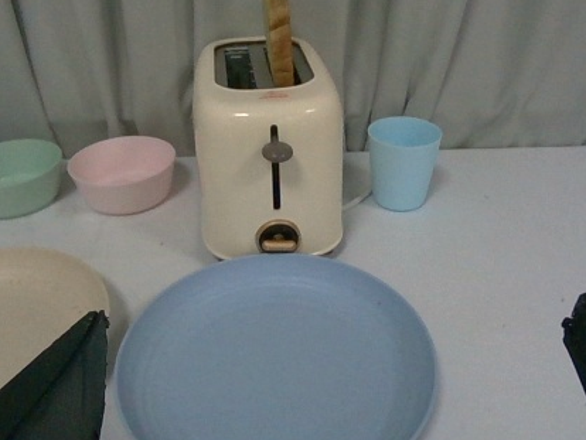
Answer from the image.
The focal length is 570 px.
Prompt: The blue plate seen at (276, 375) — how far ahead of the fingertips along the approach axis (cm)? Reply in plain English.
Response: To be level with the blue plate seen at (276, 375), the gripper must still advance 21.1 centimeters.

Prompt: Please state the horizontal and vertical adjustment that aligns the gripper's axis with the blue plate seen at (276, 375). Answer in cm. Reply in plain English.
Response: To center the blue plate seen at (276, 375) on the tool axis, the gripper moves 0.3 centimeters to the left and 25.4 centimeters down.

